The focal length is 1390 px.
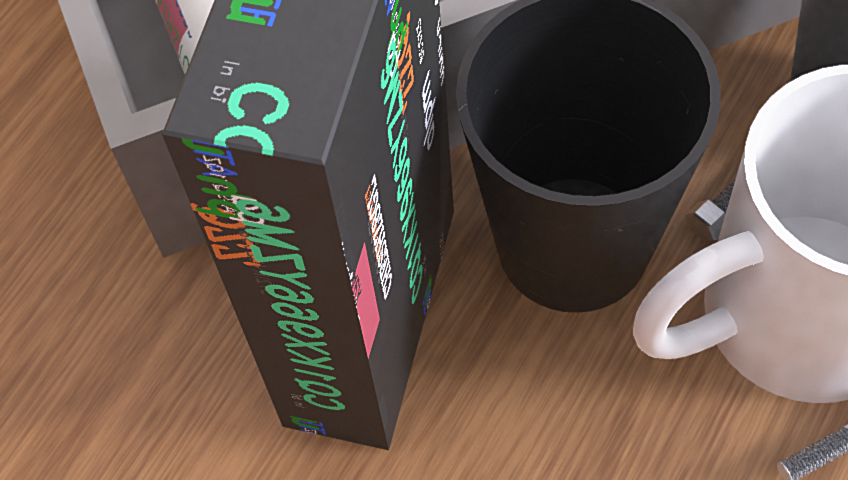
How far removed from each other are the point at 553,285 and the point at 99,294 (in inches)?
6.36

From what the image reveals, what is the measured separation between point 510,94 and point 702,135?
7.5 centimetres

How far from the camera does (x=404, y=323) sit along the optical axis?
1.448 ft

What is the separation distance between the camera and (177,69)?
0.534m

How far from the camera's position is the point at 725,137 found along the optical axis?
0.511 meters

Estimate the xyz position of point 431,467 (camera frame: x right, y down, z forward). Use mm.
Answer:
(2, 75, 458)

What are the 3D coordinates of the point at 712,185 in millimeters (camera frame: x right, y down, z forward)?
(104, -20, 502)

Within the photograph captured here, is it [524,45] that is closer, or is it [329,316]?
[329,316]

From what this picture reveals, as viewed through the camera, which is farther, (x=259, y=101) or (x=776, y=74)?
(x=776, y=74)

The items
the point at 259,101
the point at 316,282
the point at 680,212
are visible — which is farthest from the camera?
the point at 680,212

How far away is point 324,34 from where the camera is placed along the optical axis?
12.30 inches

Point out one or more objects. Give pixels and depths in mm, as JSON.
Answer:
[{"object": "box", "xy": [322, 194], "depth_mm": 310}, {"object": "mug", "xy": [780, 277], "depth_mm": 402}]

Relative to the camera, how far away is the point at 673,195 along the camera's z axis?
16.03 inches

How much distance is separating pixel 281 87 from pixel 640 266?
0.189 m

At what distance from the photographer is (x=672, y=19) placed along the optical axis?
41.8cm

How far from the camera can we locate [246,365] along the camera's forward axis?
1.570 ft

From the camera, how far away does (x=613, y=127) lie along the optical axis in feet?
1.548

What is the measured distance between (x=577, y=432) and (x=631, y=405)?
0.021m
